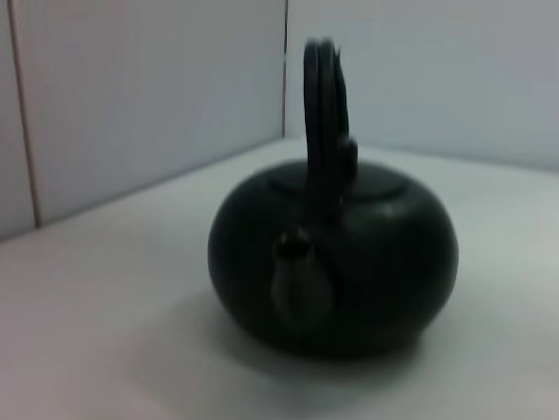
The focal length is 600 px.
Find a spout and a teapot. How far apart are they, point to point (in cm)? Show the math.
Spout: pixel (302, 292), depth ~ 23.7 cm
Teapot: pixel (332, 250), depth ~ 26.9 cm
Gap across the image ~ 2.1 cm
Depth gap = 26.9 - 23.7 = 3.2 cm
Straight-line distance = sqrt(gap across the image**2 + depth gap**2) = sqrt(2.1**2 + 3.2**2) = 3.8 cm
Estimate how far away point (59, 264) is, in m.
0.41
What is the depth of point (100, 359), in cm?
30.7
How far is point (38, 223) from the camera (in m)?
0.47
